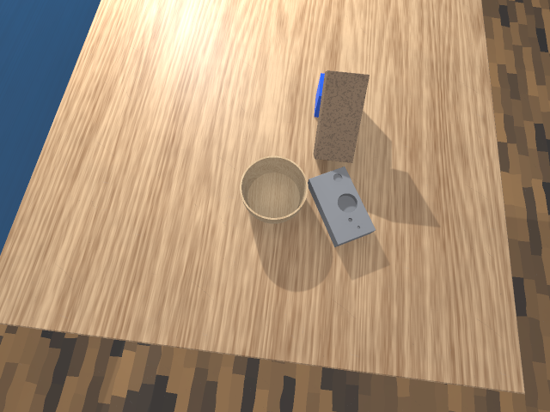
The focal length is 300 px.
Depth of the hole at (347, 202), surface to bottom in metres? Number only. 0.010
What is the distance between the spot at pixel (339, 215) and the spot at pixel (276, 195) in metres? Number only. 0.106
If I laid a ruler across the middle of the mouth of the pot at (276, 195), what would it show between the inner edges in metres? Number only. 0.095
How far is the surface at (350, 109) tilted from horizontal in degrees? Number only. 38
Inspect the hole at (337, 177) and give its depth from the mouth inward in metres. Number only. 0.003
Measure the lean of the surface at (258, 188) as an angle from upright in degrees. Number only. 90
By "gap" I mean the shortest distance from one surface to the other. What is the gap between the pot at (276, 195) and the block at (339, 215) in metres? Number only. 0.010
